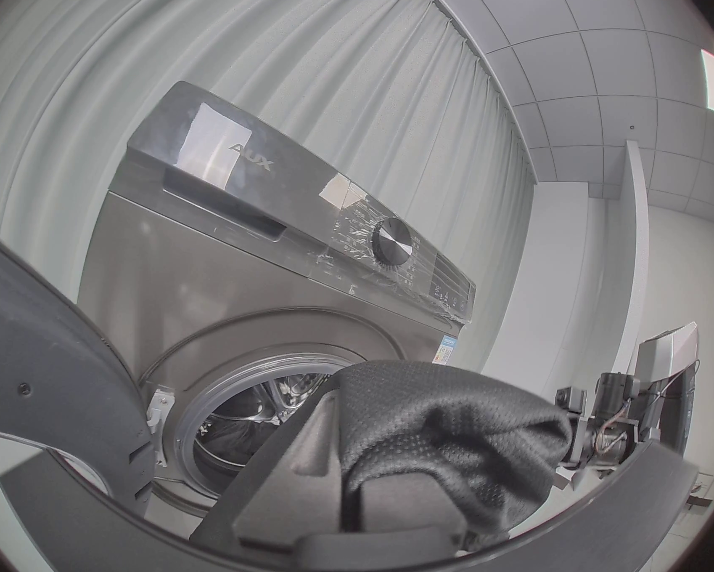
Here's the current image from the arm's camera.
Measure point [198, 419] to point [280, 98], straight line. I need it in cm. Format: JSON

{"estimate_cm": 90.8}

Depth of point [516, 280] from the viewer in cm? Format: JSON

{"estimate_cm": 222.2}

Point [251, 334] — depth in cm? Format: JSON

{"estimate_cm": 21.8}

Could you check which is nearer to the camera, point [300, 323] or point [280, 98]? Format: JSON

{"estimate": "point [300, 323]"}

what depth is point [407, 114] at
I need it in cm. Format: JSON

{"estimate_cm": 90.9}

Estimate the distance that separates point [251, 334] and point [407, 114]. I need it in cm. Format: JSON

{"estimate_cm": 120.9}

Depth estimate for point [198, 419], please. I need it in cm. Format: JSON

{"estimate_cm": 19.4}

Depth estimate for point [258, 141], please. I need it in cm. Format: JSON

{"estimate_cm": 16.8}

